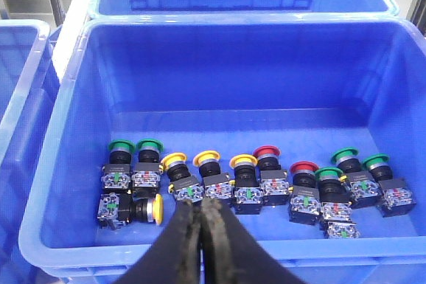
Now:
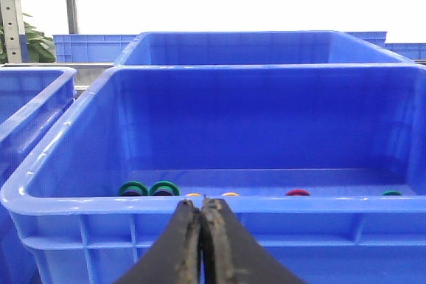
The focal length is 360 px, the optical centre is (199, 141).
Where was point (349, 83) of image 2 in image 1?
[330, 37]
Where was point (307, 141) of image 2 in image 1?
[284, 86]
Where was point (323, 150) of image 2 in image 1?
[297, 93]
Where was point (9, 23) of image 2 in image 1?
out of view
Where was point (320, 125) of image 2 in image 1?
[297, 73]
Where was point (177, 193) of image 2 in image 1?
[161, 148]
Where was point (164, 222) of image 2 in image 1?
hidden
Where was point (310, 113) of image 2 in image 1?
[289, 64]
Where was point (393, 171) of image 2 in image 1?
[359, 111]
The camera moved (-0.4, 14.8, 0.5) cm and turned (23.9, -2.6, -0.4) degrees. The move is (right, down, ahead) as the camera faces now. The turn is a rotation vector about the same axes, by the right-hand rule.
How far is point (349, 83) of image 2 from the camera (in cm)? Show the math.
Match in image 1: (330, 37)
Lens distortion: small
Without the rotation = (330, 37) rotated by (-23.9, 2.6, 0.4) degrees = (345, 191)
Shift in y = 191 − 83 = 108 px
Pixels from centre = 191 − 141 = 50 px
Depth = (focal length × move down − pixels from centre × move ahead) ÷ shift = (360 × 14.8 − 50 × 0.5) ÷ 108 = (5328 − 25) ÷ 108 = 5303 ÷ 108 = 49.1 cm
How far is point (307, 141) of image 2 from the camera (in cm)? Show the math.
Match in image 1: (284, 86)
Lens distortion: small
Without the rotation = (284, 86) rotated by (-23.9, 2.6, 0.4) degrees = (304, 240)
Shift in y = 240 − 141 = 99 px
Pixels from centre = 240 − 141 = 99 px
Depth = (focal length × move down − pixels from centre × move ahead) ÷ shift = (360 × 14.8 − 99 × 0.5) ÷ 99 = (5328 − 49.5) ÷ 99 = 5278.5 ÷ 99 = 53.3 cm
